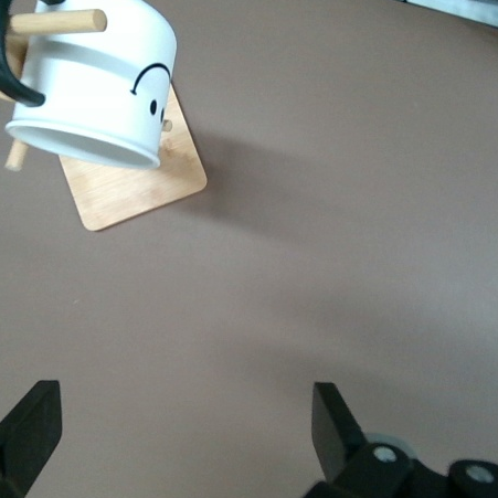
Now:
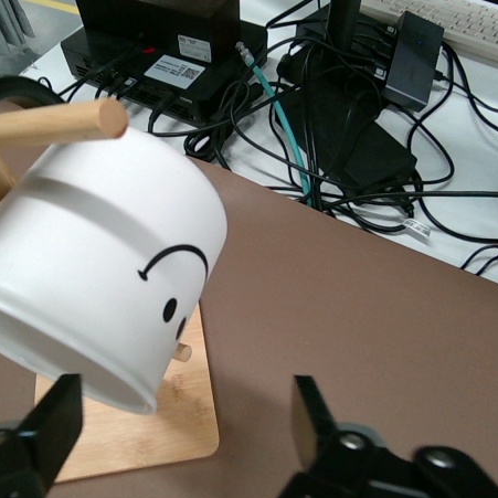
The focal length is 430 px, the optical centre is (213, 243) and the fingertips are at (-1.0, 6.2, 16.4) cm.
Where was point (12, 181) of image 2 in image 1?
[26, 44]
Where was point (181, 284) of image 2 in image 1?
[156, 90]
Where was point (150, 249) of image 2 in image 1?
[133, 74]
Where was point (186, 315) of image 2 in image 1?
[163, 107]
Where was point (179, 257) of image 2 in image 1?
[151, 73]
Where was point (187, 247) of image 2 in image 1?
[154, 65]
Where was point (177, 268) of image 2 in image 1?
[151, 81]
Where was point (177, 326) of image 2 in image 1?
[159, 115]
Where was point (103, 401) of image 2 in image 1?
[125, 166]
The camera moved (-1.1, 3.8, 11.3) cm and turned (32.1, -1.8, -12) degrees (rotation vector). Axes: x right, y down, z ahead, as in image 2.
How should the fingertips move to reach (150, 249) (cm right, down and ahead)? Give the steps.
In image 1: (133, 74)
Lens distortion: small
Without the rotation = (133, 74) rotated by (-32.1, 1.8, 12) degrees = (161, 312)
Parallax in y = 312 - 249 = 63 px
Pixels from centre = 312 - 243 = 69 px
Depth = (focal length * move down - pixels from centre * move ahead) / parallax = (430 * 3.8 - 69 * 11.3) / 63 = (1634 - 779.7) / 63 = 854.3 / 63 = 13.6 cm
Right of the camera = (x - centre x) * depth / focal length = (150 - 213) * 13.6 / 430 = -2.0 cm
Down from the camera = (y - centre y) * depth / focal length = (249 - 243) * 13.6 / 430 = 0.2 cm
Offset = (right, down, depth) - fingertips = (-2.0, 0.2, 13.6) - (-1.0, 6.2, 16.4) = (-1.0, -6.0, -2.8) cm
Is that point where the fingertips would close? no
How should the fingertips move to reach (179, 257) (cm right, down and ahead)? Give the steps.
In image 1: (151, 73)
Lens distortion: small
Without the rotation = (151, 73) rotated by (-32.1, 1.8, 12) degrees = (178, 314)
Parallax in y = 314 - 257 = 57 px
Pixels from centre = 314 - 243 = 71 px
Depth = (focal length * move down - pixels from centre * move ahead) / parallax = (430 * 3.8 - 71 * 11.3) / 57 = (1634 - 802.3) / 57 = 831.7 / 57 = 14.6 cm
Right of the camera = (x - centre x) * depth / focal length = (179 - 213) * 14.6 / 430 = -1.2 cm
Down from the camera = (y - centre y) * depth / focal length = (257 - 243) * 14.6 / 430 = 0.5 cm
Offset = (right, down, depth) - fingertips = (-1.2, 0.5, 14.6) - (-1.0, 6.2, 16.4) = (-0.2, -5.7, -1.8) cm
Is that point where the fingertips would close? no
